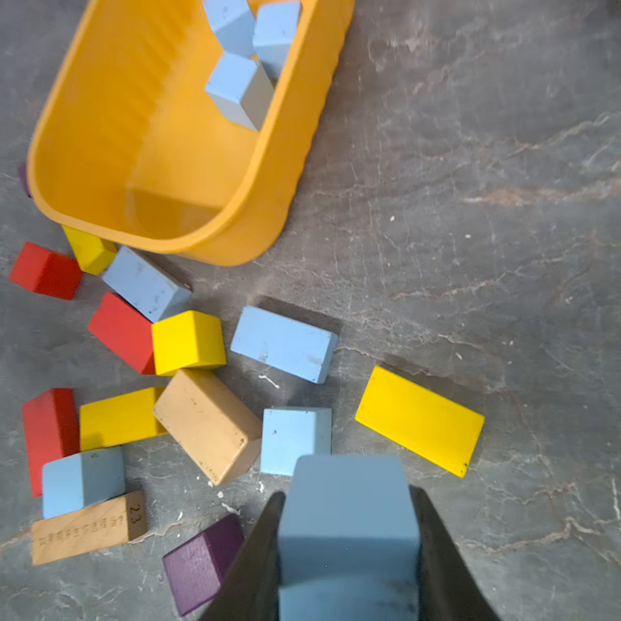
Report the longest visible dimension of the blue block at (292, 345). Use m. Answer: 0.062 m
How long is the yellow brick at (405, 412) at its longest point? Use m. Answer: 0.060 m
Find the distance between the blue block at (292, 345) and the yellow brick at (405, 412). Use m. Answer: 0.073 m
